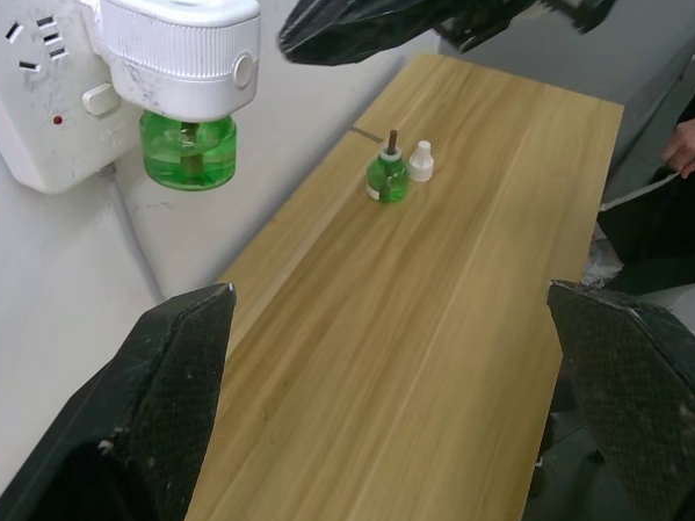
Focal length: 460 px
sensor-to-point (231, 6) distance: 7 inches
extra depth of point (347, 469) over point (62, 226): 3 inches
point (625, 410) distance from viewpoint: 3 inches
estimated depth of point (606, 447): 3 inches
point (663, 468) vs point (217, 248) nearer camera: point (663, 468)
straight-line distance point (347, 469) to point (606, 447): 11 inches
